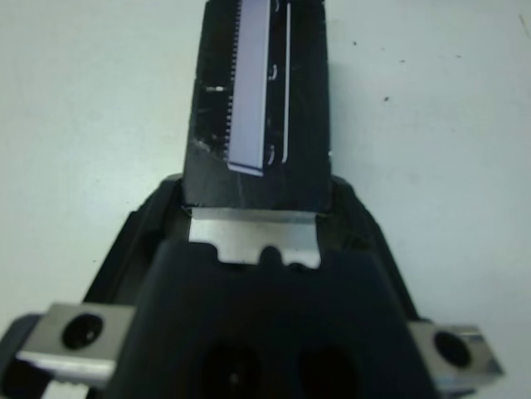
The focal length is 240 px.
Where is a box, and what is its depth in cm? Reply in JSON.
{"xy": [231, 165], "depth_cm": 9.0}
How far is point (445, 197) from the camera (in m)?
0.14
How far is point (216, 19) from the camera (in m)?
0.10
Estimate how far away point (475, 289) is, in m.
0.14
